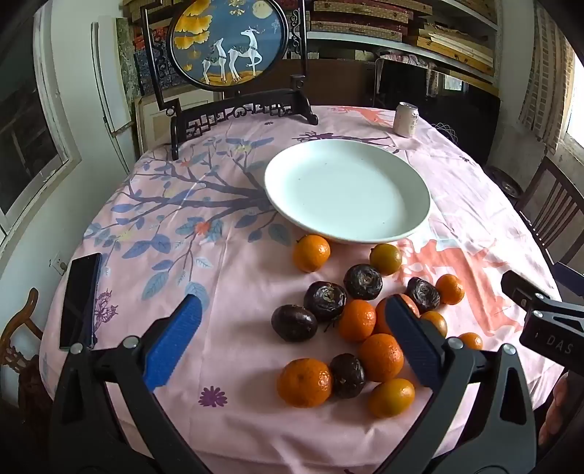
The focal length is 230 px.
* **camera range to the spot at (138, 220):** 32.2 centimeters.
* **camera range to the spot at (257, 349):** 19.0 centimeters.
* **camera range to the spot at (113, 312):** 20.3 centimeters.
* **camera range to the spot at (403, 205):** 31.6 centimeters.
* **camera range to the spot at (368, 72):** 97.2 centimeters.
* **camera range to the spot at (333, 352):** 18.5 centimeters.
* **the spot at (193, 117) camera distance:** 48.2 centimeters.
* **distance the spot at (138, 220) to the spot at (257, 349):** 29.7 centimeters.
